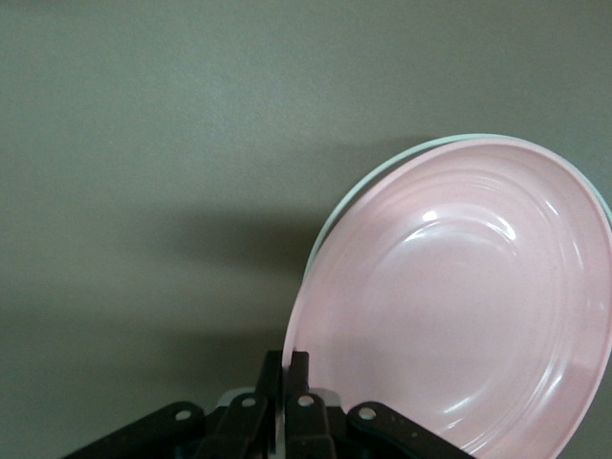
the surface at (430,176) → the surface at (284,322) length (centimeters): 12.3
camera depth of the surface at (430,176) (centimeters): 18.3
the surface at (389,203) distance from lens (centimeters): 17.9
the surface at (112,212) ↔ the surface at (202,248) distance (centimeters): 5.5
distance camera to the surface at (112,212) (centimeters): 21.3
